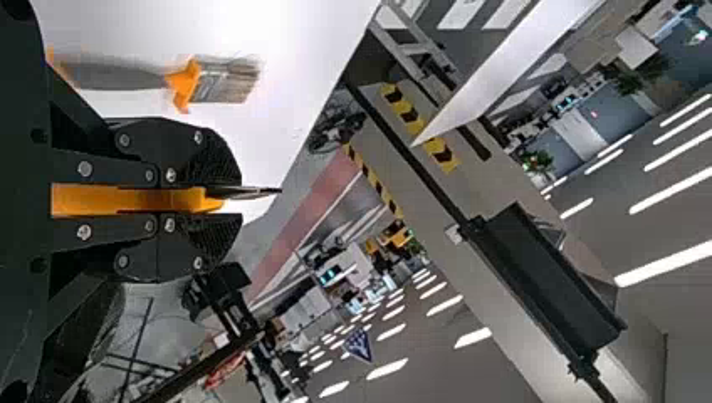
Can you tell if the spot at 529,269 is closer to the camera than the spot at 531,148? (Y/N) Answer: Y
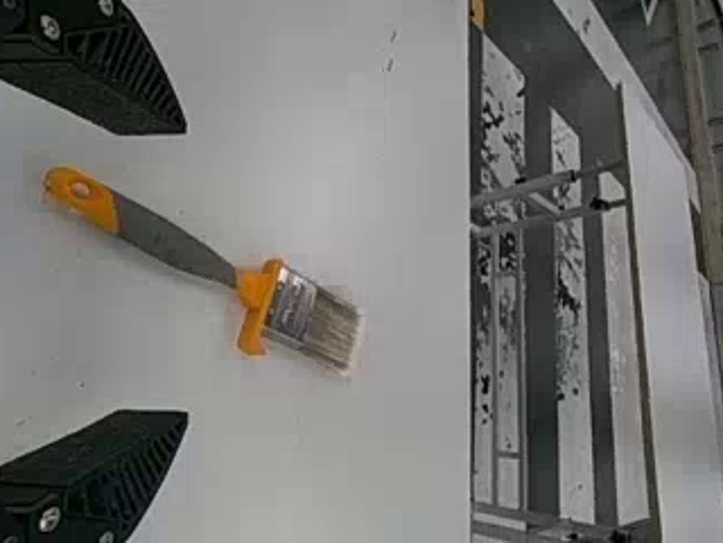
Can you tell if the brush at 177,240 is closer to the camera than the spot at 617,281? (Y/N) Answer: Y
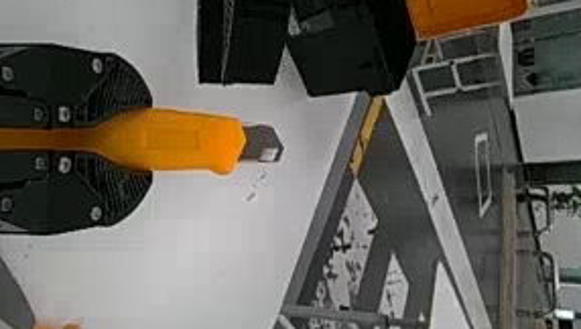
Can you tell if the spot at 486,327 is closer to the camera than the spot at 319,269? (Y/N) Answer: N
